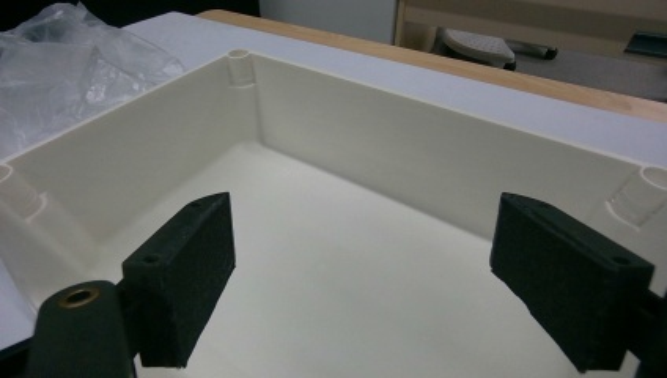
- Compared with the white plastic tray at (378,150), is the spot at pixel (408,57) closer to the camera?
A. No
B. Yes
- A
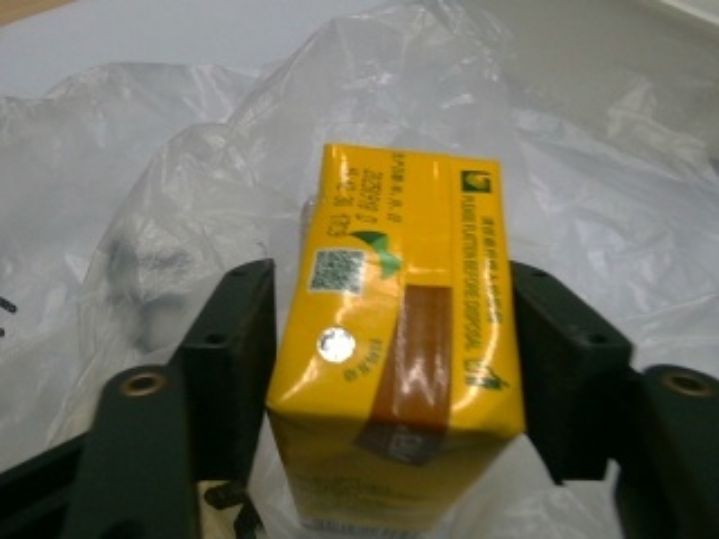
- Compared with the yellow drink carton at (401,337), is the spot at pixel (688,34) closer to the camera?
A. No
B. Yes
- A
